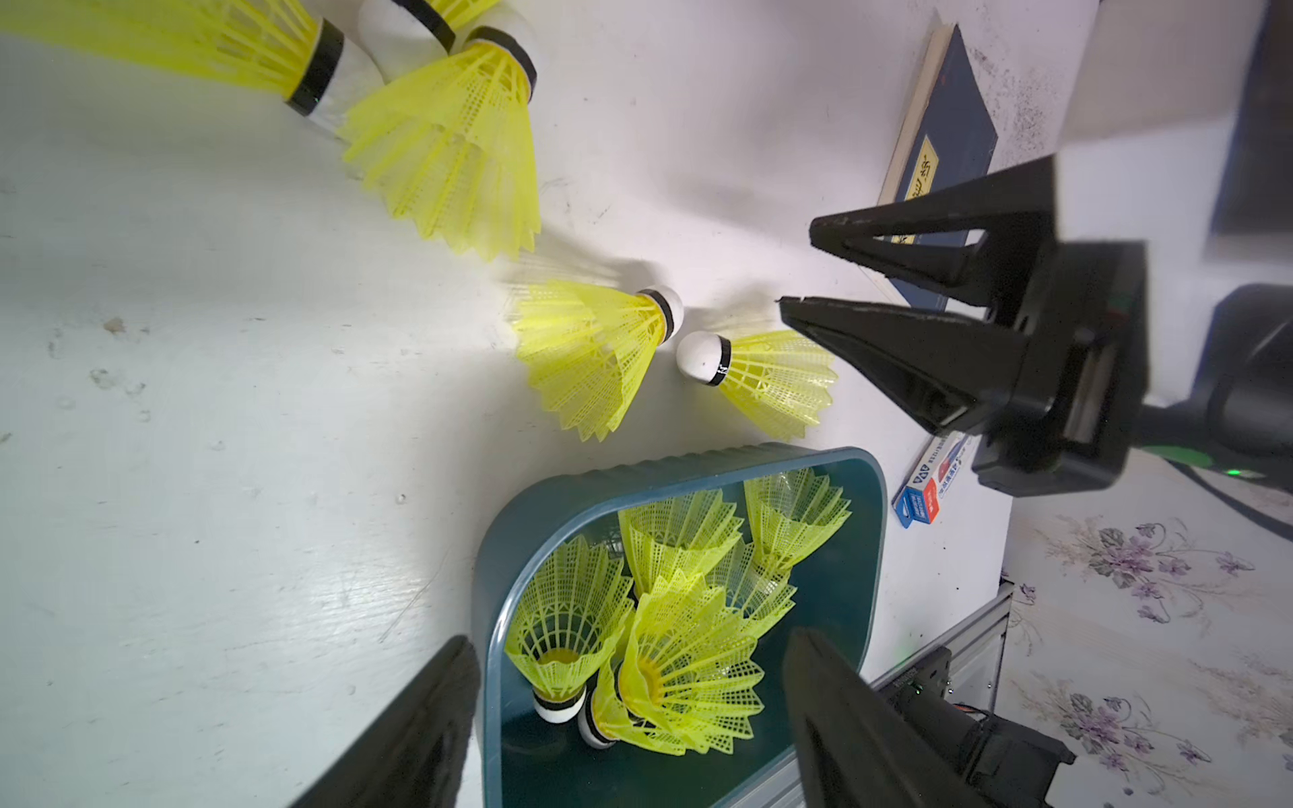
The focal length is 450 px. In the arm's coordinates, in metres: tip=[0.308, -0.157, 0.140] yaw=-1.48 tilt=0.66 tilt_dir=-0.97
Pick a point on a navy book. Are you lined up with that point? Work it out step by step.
Navy book: at (944, 140)
Where the gripper would land if lowered vertically: (477, 479)
Error right in the picture ≈ 0.365 m
Error up in the picture ≈ 0.192 m
Picture right, in the arm's axes = (cos(yaw), sin(yaw)) = (cos(-1.48), sin(-1.48)) = (0.091, -0.996)
Picture up, in the arm's axes = (-sin(yaw), cos(yaw)) = (0.996, 0.091)
Move = error right × picture right + error up × picture up = 0.365 × (0.091, -0.996) + 0.192 × (0.996, 0.091) = (0.224, -0.346) m
New position = tip + move = (0.308, -0.157) + (0.224, -0.346) = (0.532, -0.503) m
Distance to move = √(0.224² + (-0.346)²) = 0.412 m
Lined up (within 0.02 m)? 0.412 ≥ 0.02, so no
